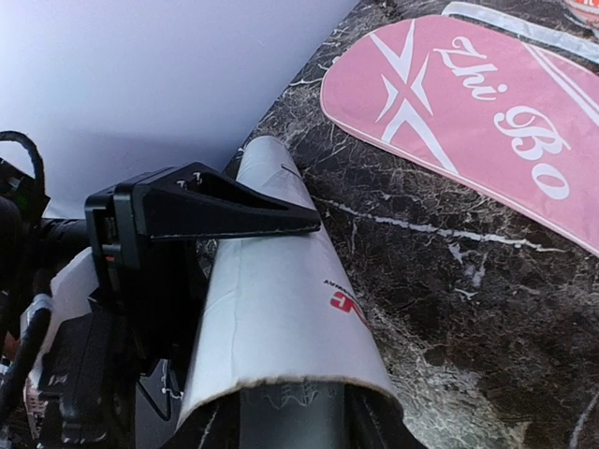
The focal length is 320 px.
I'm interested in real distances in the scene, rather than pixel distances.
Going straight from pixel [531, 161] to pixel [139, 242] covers 27 centimeters.
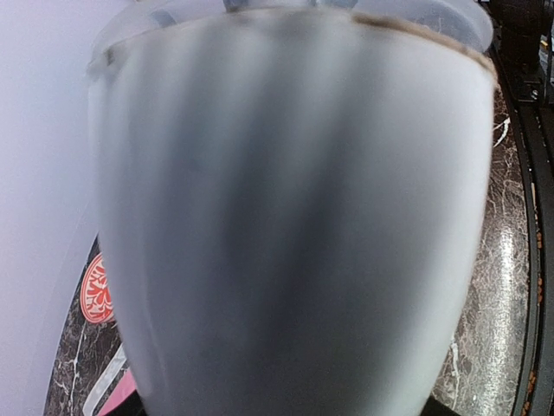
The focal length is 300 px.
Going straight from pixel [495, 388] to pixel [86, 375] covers 57 centimeters.
